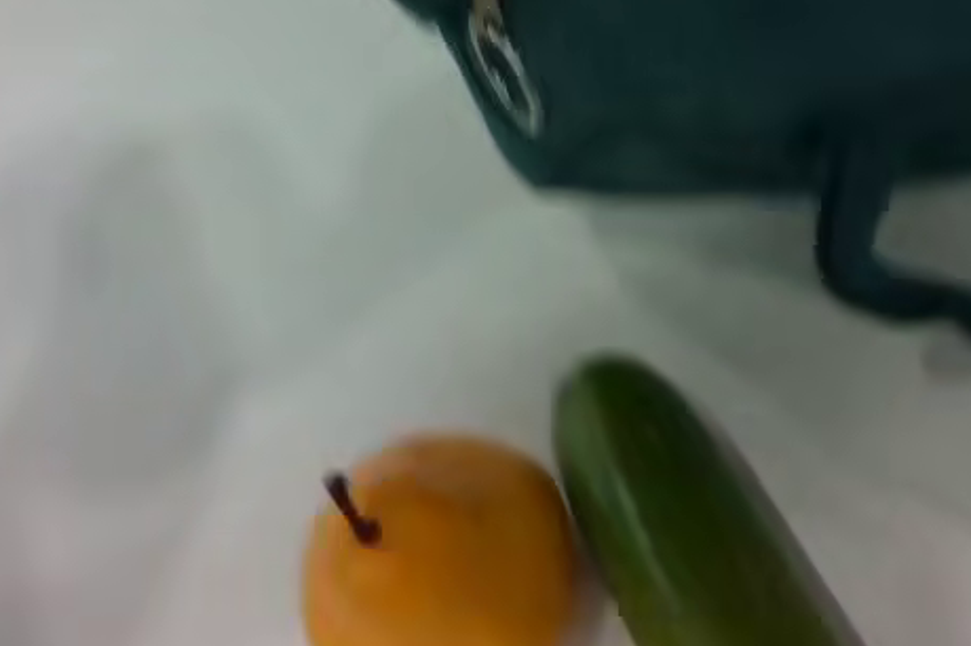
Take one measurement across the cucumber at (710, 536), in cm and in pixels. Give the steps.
Actual size ~ 5.2 cm
Edges: (614, 599), (770, 498)
Size in the image = sqrt((770 - 614)**2 + (599 - 498)**2) = 186 px
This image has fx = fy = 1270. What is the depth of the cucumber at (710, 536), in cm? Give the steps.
Depth = focal length * actual size / size in the image = 1270 * 5.2 / 186 = 35.5 cm
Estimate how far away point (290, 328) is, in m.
0.44
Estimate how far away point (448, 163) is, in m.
0.47
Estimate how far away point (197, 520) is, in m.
0.40
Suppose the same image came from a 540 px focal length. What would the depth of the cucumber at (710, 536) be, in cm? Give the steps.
Depth = focal length * actual size / size in the image = 540 * 5.2 / 186 = 15.1 cm
